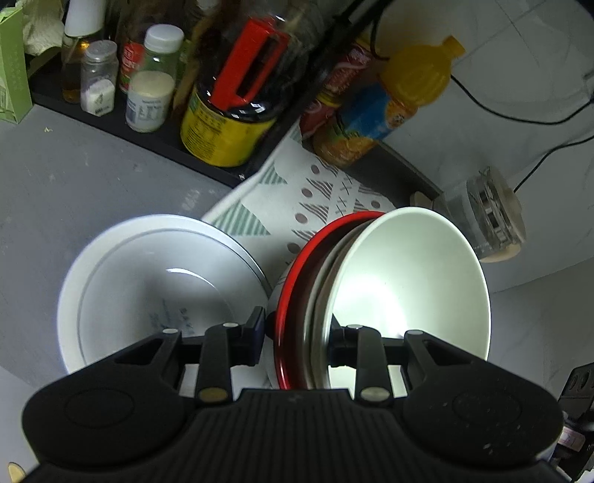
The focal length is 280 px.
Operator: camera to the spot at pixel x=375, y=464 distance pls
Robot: 0.037 m
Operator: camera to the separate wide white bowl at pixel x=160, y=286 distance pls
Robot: 0.226 m
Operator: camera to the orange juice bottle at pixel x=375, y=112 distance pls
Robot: 0.325 m
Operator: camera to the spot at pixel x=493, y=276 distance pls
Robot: 0.842 m
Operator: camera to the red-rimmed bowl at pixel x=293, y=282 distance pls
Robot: 0.138 m
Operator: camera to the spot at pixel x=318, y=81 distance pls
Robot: 0.196 m
